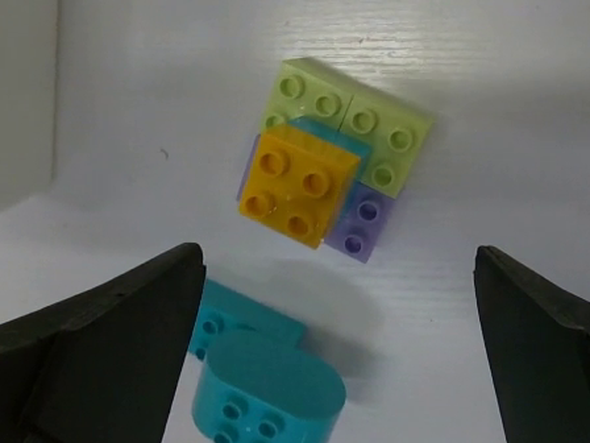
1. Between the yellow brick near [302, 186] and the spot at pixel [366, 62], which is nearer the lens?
The yellow brick near [302, 186].
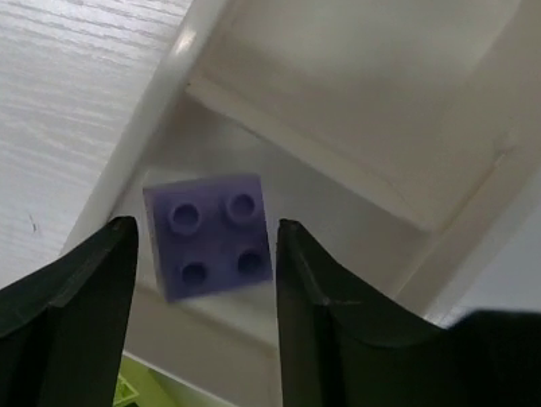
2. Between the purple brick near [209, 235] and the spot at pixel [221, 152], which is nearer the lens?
The purple brick near [209, 235].
